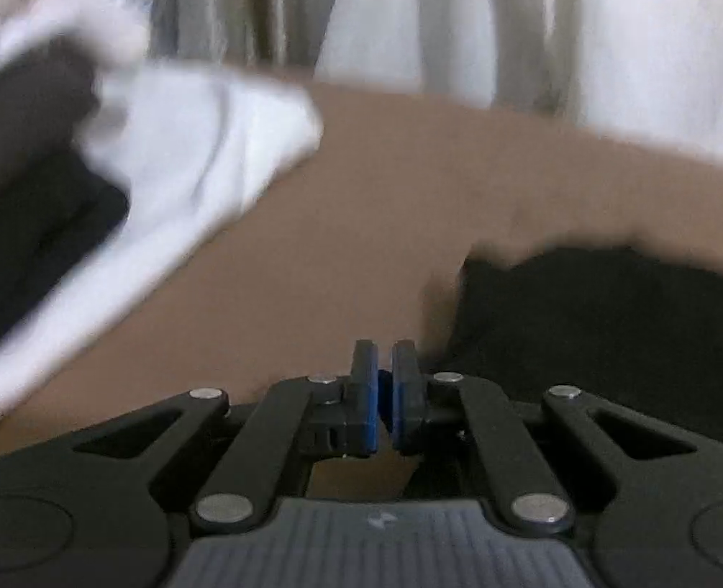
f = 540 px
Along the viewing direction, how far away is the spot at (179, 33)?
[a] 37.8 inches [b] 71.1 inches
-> a
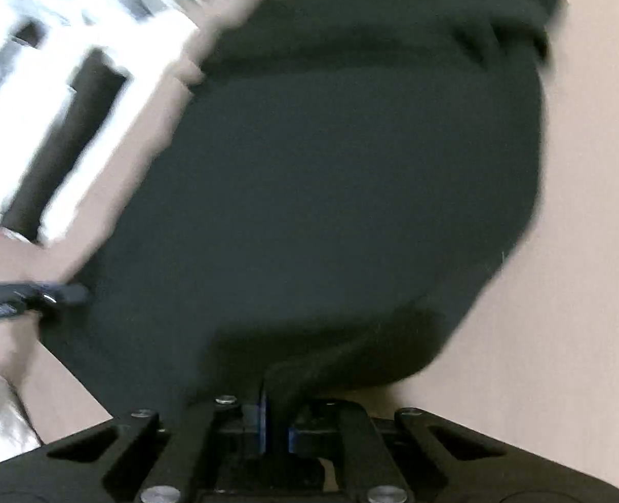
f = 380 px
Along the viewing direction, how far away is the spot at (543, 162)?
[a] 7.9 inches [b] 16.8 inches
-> a
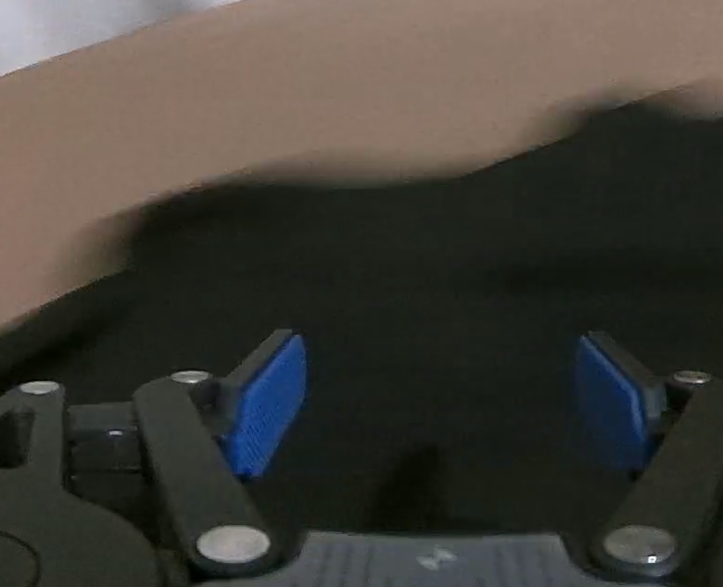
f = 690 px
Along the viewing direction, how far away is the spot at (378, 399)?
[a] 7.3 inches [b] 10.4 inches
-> b
